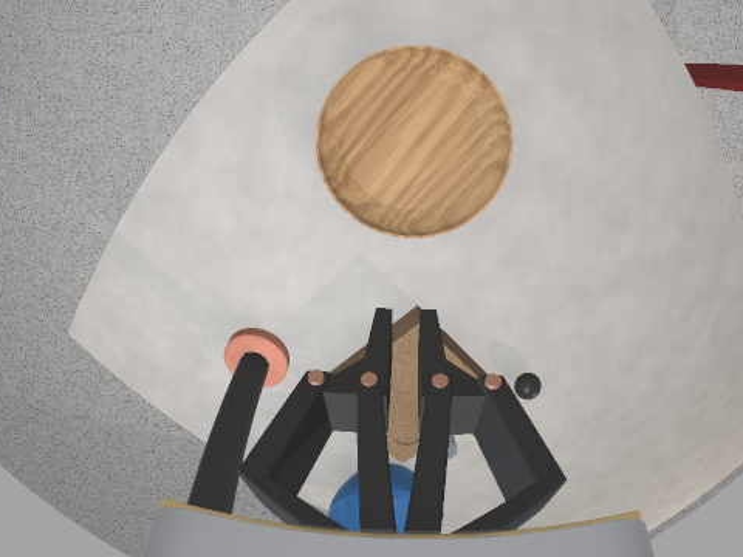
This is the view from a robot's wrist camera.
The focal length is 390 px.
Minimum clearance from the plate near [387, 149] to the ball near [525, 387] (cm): 25
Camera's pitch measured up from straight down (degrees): 26
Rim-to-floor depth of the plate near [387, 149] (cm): 2
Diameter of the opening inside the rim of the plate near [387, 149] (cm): 19
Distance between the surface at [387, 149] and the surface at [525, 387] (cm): 36
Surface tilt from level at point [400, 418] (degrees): 0
